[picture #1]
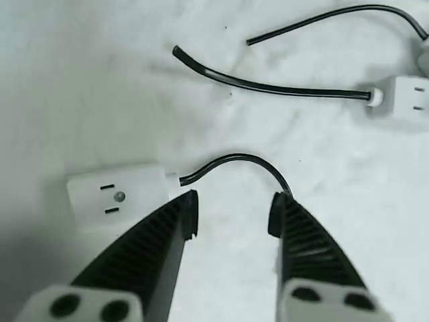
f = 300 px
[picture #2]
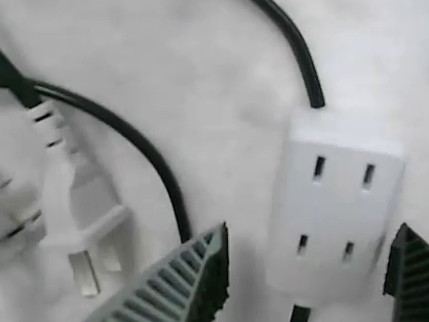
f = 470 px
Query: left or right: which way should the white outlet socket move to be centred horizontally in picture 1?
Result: Right
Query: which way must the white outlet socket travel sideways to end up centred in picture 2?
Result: Left
